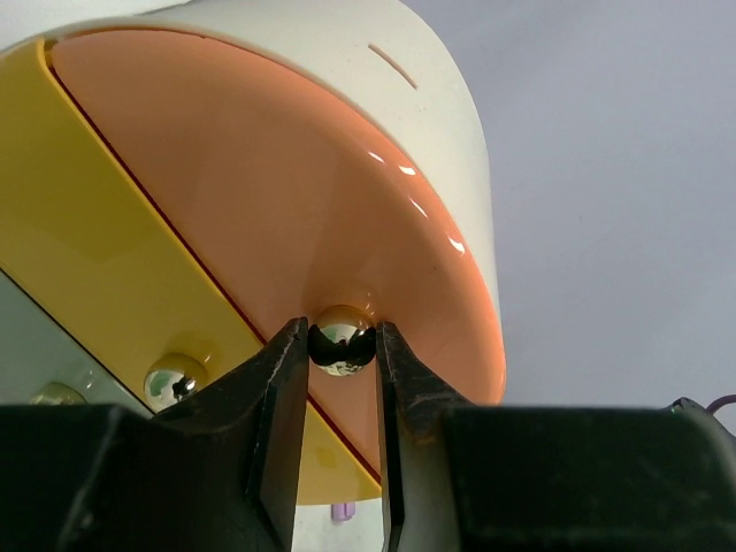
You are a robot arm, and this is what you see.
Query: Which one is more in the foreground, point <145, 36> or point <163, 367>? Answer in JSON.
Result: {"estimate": "point <145, 36>"}
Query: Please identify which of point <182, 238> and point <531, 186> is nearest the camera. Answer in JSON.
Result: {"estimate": "point <182, 238>"}
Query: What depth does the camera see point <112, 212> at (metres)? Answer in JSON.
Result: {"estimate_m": 0.135}
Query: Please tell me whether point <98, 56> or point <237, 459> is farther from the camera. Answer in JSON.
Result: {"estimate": "point <98, 56>"}
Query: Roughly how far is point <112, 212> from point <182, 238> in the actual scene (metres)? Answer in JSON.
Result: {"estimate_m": 0.022}
